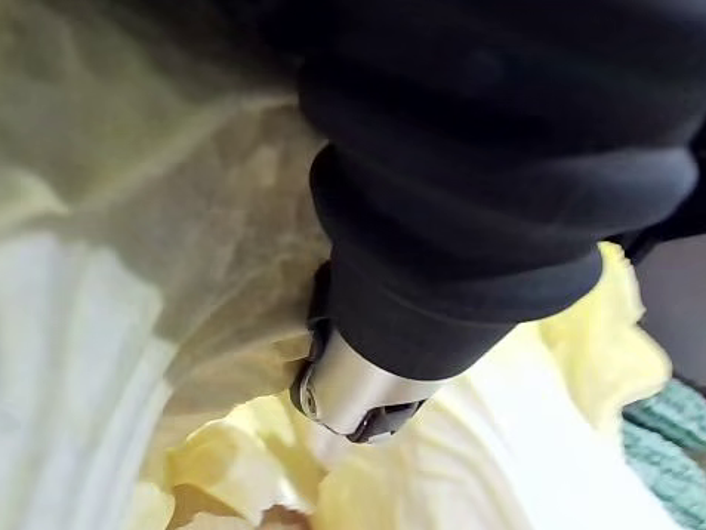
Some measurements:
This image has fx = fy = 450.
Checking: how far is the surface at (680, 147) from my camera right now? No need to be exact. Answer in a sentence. The z-distance from the camera to the surface at (680, 147) is 7 cm.
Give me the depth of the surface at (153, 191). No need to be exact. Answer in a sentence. The surface at (153, 191) has a depth from the camera of 8 cm.
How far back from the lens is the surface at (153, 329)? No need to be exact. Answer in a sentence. Measured from the camera, the surface at (153, 329) is 9 cm away.
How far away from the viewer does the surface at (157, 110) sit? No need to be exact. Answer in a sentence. Relative to the camera, the surface at (157, 110) sits at a depth of 7 cm.
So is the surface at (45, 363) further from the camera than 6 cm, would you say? Yes.
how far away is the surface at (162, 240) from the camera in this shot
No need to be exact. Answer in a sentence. The image puts the surface at (162, 240) at a depth of 8 cm.
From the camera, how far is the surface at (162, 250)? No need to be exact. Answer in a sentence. The surface at (162, 250) is at a depth of 8 cm.
